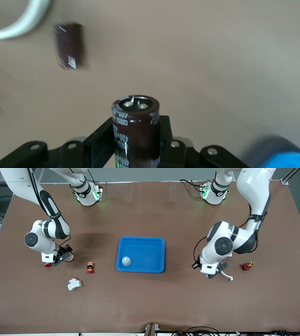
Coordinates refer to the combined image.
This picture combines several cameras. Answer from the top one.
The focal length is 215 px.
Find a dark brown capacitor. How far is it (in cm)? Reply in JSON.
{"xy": [135, 131], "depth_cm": 12.4}
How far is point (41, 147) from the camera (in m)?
0.11
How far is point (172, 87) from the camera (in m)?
0.31
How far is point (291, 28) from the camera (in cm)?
28.1
